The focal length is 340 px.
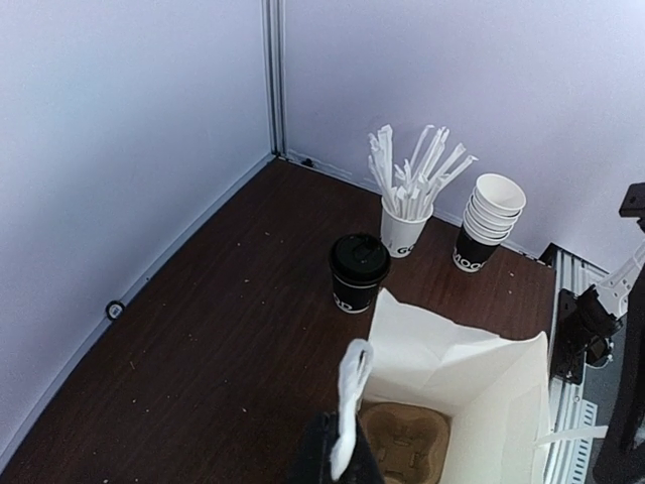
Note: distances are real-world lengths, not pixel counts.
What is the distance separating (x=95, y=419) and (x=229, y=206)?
49.0 cm

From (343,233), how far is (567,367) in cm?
49.4

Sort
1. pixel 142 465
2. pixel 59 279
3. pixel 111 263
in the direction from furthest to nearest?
1. pixel 111 263
2. pixel 59 279
3. pixel 142 465

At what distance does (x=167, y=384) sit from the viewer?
1.477 feet

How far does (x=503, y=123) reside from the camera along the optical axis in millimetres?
546

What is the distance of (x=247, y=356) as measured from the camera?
490mm

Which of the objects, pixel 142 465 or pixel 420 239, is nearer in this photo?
pixel 142 465

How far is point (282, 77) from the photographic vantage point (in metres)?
0.693

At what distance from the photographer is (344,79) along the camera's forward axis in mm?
639

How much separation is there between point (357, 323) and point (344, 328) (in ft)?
0.076

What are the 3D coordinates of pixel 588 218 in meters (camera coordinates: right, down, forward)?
(0.540, -0.071, 0.572)

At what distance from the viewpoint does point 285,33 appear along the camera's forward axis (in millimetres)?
615

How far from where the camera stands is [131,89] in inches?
16.14

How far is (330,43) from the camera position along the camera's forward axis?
0.592 m

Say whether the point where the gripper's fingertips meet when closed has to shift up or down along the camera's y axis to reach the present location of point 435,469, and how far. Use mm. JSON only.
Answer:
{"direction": "down", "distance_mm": 160}

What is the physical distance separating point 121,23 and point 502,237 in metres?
0.675

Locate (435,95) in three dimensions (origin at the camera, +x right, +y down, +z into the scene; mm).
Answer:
(198, -297, 576)

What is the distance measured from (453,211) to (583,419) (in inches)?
20.14

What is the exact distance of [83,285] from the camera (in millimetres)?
459

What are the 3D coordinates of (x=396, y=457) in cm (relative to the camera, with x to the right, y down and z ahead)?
(7.6, 24.0, 34.3)

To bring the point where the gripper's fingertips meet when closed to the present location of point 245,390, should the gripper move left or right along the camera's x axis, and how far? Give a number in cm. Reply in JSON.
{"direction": "left", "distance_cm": 12.7}

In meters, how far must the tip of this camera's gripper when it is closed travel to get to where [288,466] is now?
0.384

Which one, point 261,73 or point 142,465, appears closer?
point 142,465

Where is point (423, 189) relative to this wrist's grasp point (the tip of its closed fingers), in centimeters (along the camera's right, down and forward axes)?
(12.3, -13.8, 34.8)

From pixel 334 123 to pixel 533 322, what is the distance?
0.590 metres

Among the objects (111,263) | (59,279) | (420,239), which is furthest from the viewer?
(420,239)

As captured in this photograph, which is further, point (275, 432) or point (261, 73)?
point (261, 73)
